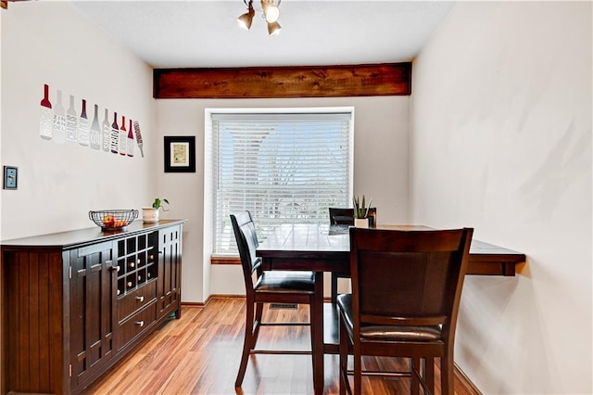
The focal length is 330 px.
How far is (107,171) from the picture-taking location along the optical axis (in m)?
2.76

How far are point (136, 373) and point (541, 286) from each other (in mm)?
2421

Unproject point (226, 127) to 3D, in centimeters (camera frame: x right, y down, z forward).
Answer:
(-82, -82, 382)

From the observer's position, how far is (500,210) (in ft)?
5.73

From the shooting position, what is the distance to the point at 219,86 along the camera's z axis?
3.58 m

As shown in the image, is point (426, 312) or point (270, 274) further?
point (270, 274)

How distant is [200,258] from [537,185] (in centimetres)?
312

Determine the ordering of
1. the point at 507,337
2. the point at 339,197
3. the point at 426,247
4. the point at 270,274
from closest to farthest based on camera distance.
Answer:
the point at 426,247, the point at 507,337, the point at 270,274, the point at 339,197

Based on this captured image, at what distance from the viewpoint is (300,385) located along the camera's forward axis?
2.06 meters

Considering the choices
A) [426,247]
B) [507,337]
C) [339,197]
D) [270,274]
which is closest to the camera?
[426,247]

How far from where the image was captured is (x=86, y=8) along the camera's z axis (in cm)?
241

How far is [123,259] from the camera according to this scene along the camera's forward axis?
7.36ft

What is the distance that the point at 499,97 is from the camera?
1.78 m

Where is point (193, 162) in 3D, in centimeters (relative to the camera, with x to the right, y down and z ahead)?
(-114, -38, 361)

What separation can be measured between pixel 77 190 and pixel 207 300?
72.9 inches

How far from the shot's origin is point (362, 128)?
3518mm

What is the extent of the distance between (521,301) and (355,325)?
849mm

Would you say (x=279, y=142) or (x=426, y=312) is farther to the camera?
(x=279, y=142)

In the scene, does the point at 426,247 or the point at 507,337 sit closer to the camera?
the point at 426,247

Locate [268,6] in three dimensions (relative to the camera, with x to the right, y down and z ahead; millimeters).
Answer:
(-159, -1074, 1837)

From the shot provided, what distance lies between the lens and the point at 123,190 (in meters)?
3.01

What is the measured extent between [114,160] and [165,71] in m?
1.30

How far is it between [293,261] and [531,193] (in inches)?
45.7
